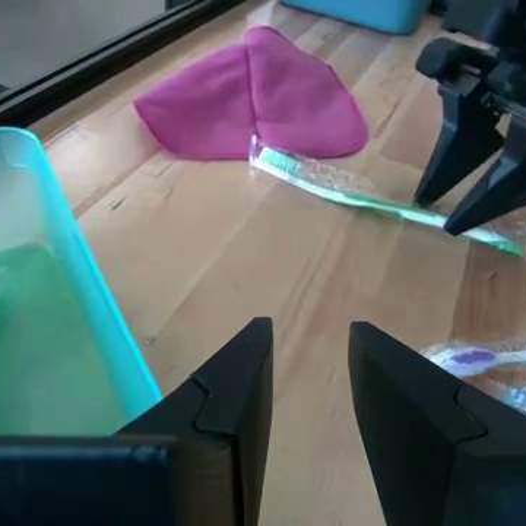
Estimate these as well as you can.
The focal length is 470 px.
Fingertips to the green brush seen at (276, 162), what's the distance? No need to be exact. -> 0.26 meters
